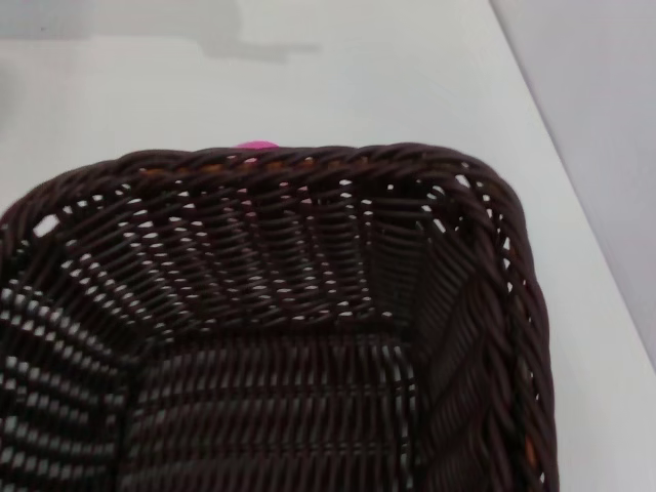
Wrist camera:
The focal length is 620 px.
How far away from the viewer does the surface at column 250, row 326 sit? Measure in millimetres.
~361 mm.
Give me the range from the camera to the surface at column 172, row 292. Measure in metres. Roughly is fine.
~0.34 m.
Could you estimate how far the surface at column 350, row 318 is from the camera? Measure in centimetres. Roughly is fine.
~36 cm.
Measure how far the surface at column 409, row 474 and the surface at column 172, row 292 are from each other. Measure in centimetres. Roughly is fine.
~16 cm.
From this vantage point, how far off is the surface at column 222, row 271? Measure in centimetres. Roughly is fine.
~33 cm.
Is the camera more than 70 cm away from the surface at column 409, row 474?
No.
